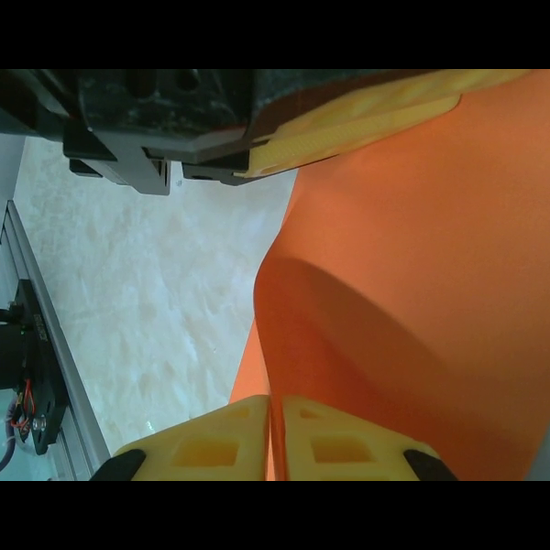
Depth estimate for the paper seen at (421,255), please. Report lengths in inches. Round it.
I'd estimate 4 inches.
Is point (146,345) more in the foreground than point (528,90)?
nope
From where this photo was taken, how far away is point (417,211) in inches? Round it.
Approximately 4 inches.
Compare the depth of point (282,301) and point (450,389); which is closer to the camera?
I'd say point (450,389).
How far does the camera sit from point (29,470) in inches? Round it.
13 inches from the camera.
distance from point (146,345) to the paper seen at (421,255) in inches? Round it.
roughly 6 inches
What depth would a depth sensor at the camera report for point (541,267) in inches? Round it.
I'd say 3 inches.
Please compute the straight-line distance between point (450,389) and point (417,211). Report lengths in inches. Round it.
It's about 2 inches.
